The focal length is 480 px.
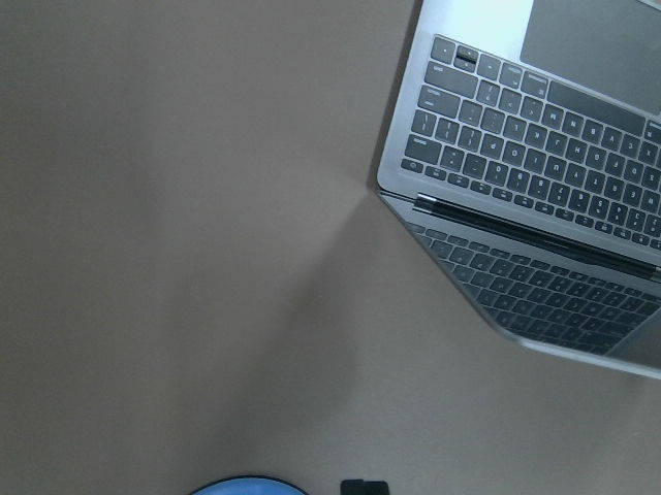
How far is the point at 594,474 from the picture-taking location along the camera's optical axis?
1.327 ft

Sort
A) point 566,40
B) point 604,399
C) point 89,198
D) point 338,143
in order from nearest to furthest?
point 89,198, point 338,143, point 566,40, point 604,399

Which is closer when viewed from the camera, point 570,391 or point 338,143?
point 338,143

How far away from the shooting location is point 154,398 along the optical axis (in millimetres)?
326

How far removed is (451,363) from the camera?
1.220 ft

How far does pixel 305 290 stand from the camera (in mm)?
345

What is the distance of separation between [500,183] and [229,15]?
0.748 feet

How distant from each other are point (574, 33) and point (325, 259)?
26.4 cm

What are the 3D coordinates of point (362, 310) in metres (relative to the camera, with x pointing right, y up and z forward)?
(0.023, -0.045, 0.355)

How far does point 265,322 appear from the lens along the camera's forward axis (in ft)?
1.11

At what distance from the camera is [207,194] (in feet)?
1.07

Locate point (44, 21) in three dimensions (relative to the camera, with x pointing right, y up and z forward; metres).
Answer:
(-0.180, 0.145, 0.301)

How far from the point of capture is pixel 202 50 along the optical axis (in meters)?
0.32

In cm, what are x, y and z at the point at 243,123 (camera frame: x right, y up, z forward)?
(-6.0, 8.7, 33.0)

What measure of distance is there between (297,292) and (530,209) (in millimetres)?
190

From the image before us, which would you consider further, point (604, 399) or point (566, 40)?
point (604, 399)

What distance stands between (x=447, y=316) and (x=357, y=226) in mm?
100

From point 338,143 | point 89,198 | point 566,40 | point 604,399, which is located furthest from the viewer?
point 604,399

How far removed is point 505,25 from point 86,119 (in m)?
0.31

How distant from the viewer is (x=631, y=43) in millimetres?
386

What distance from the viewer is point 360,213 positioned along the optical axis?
0.35 m

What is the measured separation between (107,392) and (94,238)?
10.3cm

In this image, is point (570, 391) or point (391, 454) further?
point (570, 391)
